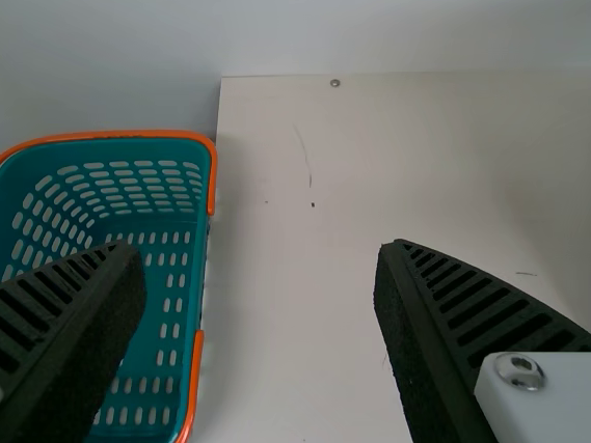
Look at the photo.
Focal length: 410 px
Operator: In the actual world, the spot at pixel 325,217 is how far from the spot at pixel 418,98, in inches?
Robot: Approx. 9.5 inches.
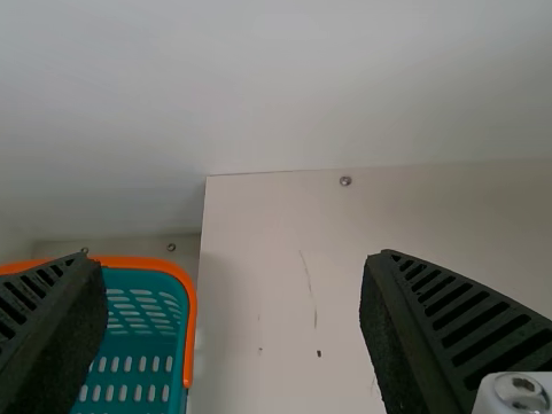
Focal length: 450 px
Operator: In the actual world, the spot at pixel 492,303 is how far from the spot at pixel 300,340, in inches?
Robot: Approx. 14.9 inches.
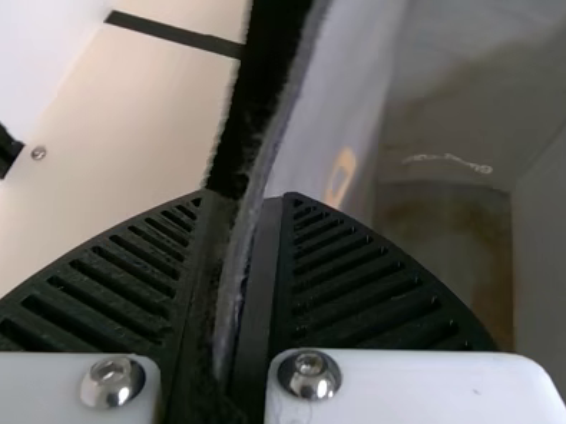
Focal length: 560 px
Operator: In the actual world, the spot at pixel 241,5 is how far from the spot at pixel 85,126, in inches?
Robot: Approx. 7.9 inches.
